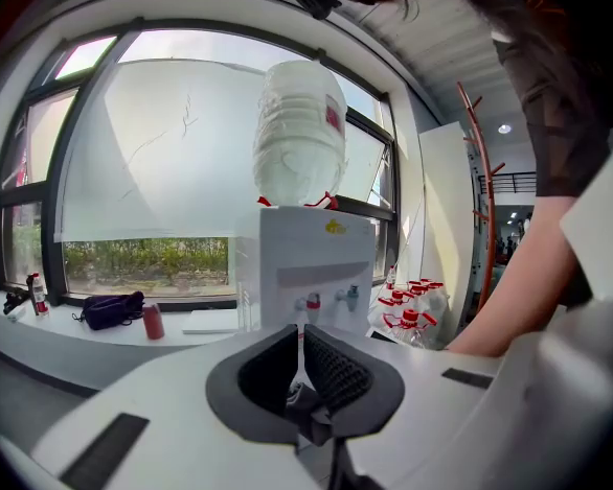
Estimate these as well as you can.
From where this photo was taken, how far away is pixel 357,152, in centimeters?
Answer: 123.2 centimeters
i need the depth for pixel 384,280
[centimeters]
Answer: 146.1 centimeters
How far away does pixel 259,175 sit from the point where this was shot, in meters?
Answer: 0.342 meters
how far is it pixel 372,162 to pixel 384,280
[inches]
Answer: 45.0 inches
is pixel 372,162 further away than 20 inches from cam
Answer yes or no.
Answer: yes
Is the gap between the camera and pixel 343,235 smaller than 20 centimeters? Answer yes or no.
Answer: no
